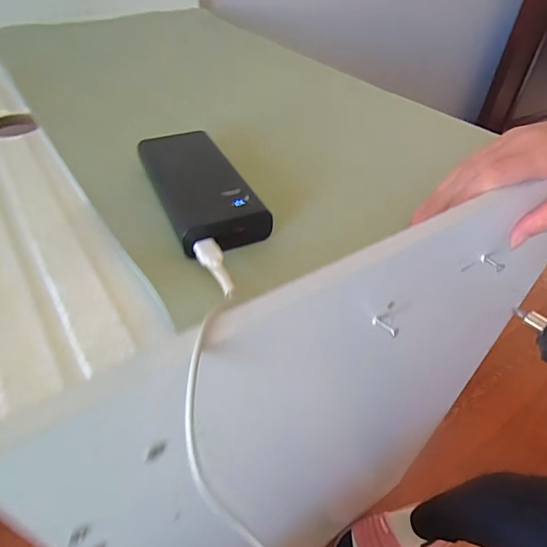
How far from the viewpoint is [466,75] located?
1.670 m

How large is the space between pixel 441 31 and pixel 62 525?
1.764m

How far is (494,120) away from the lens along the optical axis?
1.834 metres

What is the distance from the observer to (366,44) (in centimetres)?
149.6

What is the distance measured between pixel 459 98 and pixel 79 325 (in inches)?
76.63

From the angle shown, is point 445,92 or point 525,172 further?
point 445,92

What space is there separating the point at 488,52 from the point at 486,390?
4.288 feet

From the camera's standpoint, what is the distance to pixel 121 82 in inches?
25.92

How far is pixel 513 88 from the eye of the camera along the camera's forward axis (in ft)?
5.629

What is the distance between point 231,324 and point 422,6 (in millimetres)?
1572

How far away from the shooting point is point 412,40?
1508 millimetres

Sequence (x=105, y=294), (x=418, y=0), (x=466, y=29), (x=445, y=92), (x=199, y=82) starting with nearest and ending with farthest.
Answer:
(x=105, y=294)
(x=199, y=82)
(x=418, y=0)
(x=466, y=29)
(x=445, y=92)

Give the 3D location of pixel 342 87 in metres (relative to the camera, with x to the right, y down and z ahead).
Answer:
(0.092, -0.250, 0.552)

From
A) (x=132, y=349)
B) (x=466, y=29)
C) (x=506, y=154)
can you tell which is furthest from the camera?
(x=466, y=29)

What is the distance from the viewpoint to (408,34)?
147.6 centimetres

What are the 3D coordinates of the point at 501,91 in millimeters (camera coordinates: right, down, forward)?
(959, -764, 1726)

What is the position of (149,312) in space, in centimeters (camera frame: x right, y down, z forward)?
(-7.4, 2.3, 24.5)

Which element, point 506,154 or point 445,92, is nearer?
point 506,154

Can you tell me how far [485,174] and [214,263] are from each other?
0.193 metres

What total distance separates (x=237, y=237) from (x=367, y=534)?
2.392 ft

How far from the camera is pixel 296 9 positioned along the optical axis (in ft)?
4.421

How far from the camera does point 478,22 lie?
4.825 feet

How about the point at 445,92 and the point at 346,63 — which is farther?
the point at 445,92
